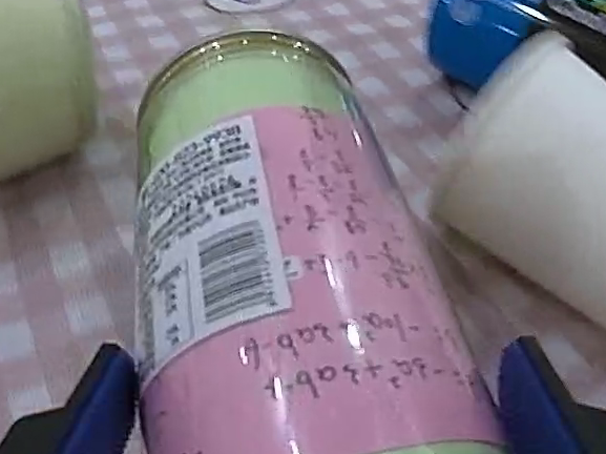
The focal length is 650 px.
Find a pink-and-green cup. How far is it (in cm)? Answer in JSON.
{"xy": [299, 313], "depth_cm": 10.1}
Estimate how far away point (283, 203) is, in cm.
11.9
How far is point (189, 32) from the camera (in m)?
0.31
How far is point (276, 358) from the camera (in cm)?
9.5
